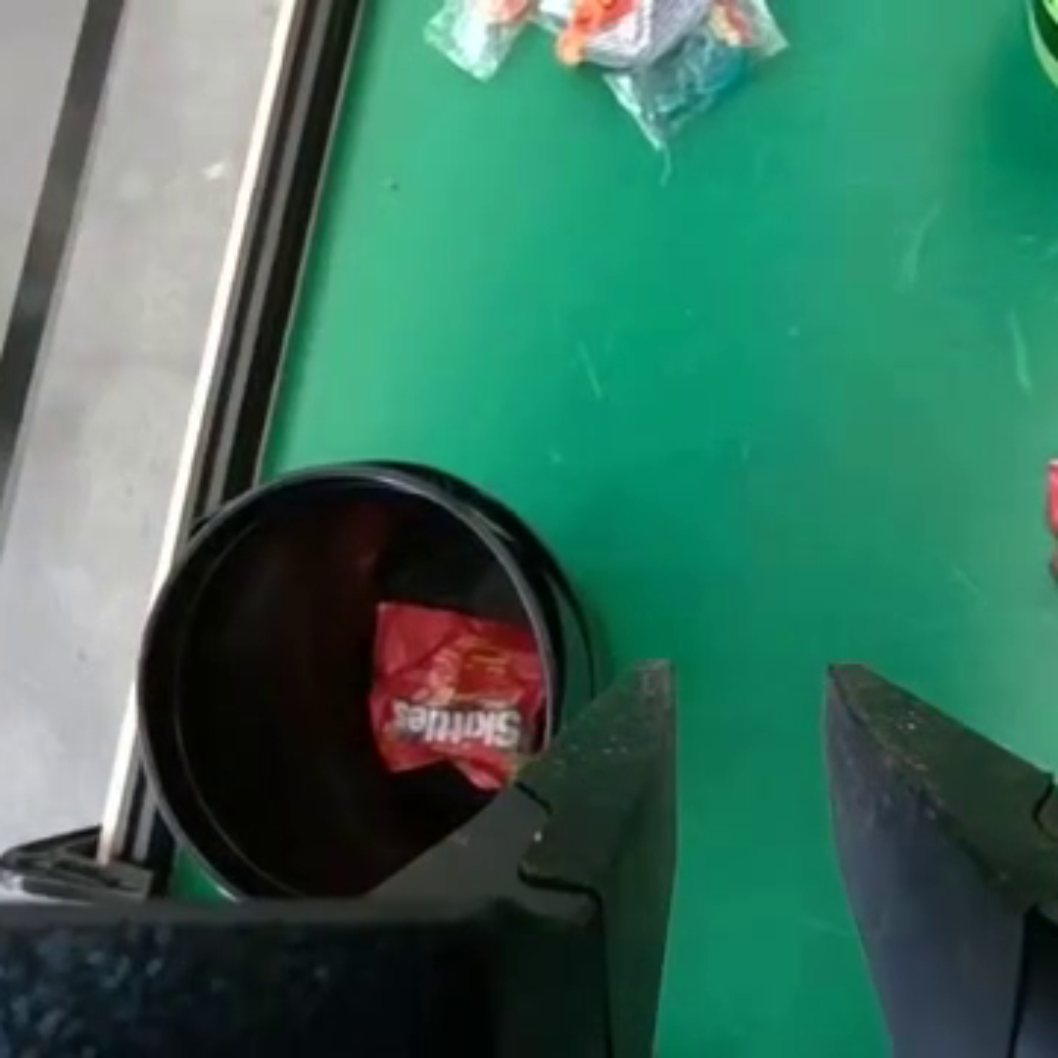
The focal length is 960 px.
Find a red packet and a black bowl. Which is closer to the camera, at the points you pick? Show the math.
Red packet: pixel (456, 697), depth ≈ 39.1 cm
Black bowl: pixel (192, 592), depth ≈ 31.8 cm
Compare the depths: 31.8 < 39.1
Closer to the camera: black bowl
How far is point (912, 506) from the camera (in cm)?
37.1
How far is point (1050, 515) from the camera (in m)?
0.356
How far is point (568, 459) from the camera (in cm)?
40.5
